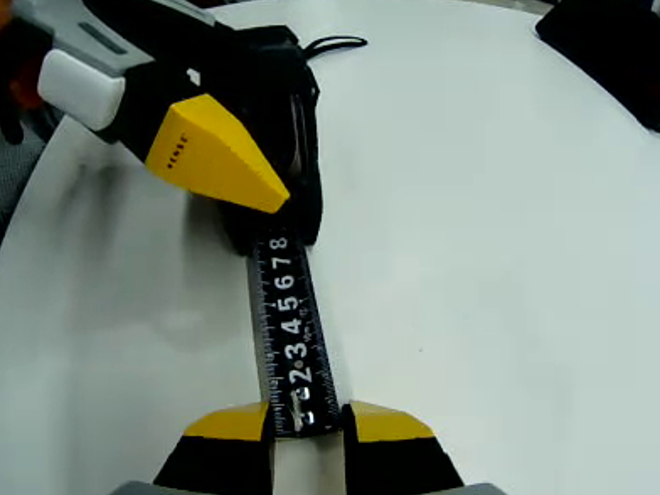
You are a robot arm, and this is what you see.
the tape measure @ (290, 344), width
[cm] 2.4
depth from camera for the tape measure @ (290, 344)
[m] 0.124
